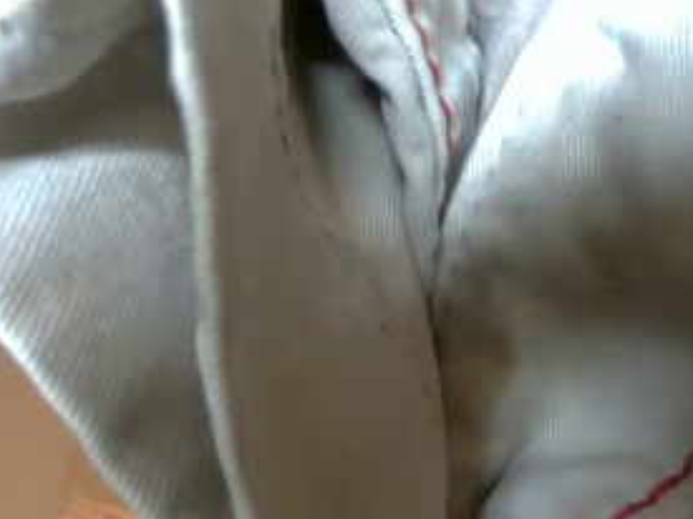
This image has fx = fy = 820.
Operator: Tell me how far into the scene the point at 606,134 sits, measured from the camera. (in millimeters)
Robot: 86
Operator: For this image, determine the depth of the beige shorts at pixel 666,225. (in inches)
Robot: 3.3
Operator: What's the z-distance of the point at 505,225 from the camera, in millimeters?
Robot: 94
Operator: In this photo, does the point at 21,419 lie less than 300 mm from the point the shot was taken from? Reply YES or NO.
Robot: NO
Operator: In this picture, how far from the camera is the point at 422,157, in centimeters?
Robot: 10.1
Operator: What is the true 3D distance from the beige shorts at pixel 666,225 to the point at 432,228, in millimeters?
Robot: 29
